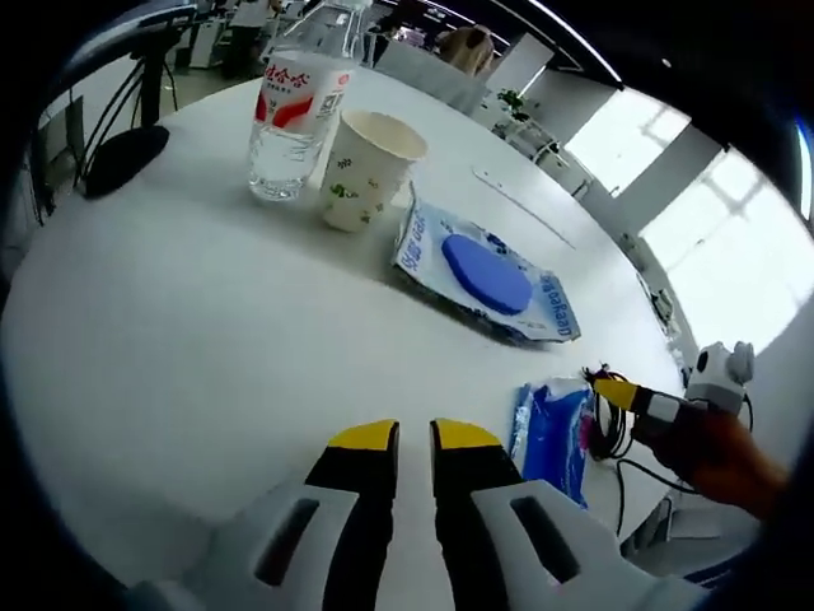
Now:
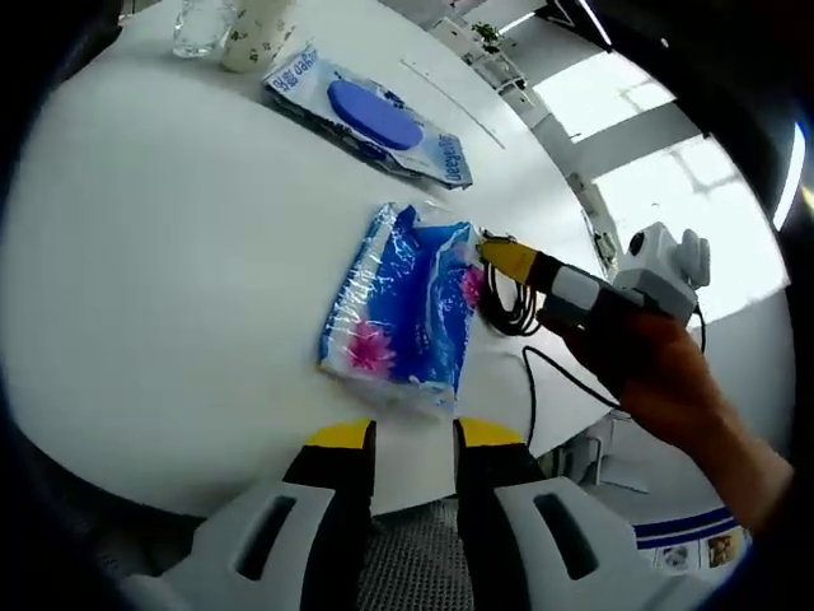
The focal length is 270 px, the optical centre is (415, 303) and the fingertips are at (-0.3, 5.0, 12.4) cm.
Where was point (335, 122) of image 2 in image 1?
[472, 307]
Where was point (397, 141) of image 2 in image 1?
[517, 307]
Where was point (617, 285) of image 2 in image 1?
[690, 399]
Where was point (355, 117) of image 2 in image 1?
[478, 287]
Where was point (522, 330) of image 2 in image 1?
[619, 451]
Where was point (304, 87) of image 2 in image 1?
[425, 254]
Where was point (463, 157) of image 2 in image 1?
[568, 304]
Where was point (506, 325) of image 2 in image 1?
[608, 452]
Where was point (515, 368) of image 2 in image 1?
[610, 478]
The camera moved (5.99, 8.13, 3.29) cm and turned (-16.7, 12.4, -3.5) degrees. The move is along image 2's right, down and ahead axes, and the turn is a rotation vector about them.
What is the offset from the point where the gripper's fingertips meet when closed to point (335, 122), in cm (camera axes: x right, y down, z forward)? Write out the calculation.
Same point in image 1: (472, 307)
Lens distortion: too large to triangulate
Depth ≈ 16.1 cm
Right of the camera ≈ -5.9 cm
Down from the camera ≈ -13.4 cm
From the fingertips = (right, down, depth) − fingertips = (-5.9, -13.4, 16.1) − (-0.3, 5.0, 12.4) = (-5.6, -18.4, 3.7) cm
Would closing now pinch that exact spot? no
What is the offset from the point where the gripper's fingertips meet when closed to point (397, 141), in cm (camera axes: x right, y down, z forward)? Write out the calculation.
Same point in image 1: (517, 307)
Lens distortion: too large to triangulate
Depth ≈ 20.7 cm
Right of the camera ≈ -1.6 cm
Down from the camera ≈ -14.3 cm
From the fingertips = (right, down, depth) − fingertips = (-1.6, -14.3, 20.7) − (-0.3, 5.0, 12.4) = (-1.3, -19.3, 8.3) cm
Would closing now pinch that exact spot? no
